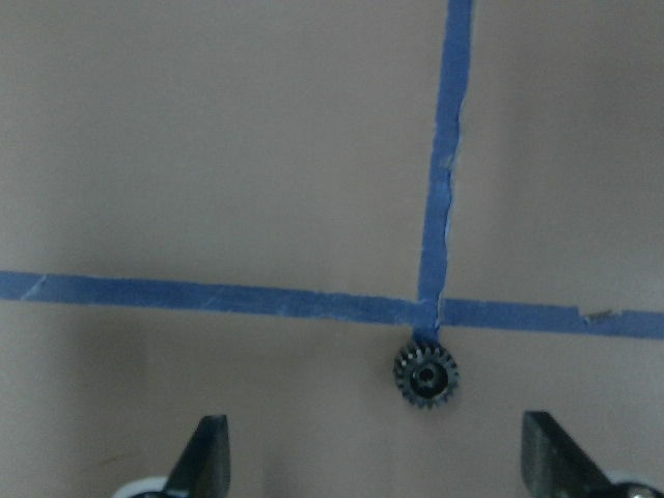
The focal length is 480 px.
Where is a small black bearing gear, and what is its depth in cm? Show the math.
Pixel: (425, 368)
Edges: (401, 350), (447, 396)
Size in pixels = √((447 - 401)² + (396 - 350)²) = 65 px
Actual size ≈ 2.4 cm
Distance from the camera = focal length · actual size / size in pixels = 480 · 2.4 / 65 = 17.7 cm
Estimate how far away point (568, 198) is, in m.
0.171
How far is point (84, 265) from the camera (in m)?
0.170
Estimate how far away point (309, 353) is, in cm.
17.5
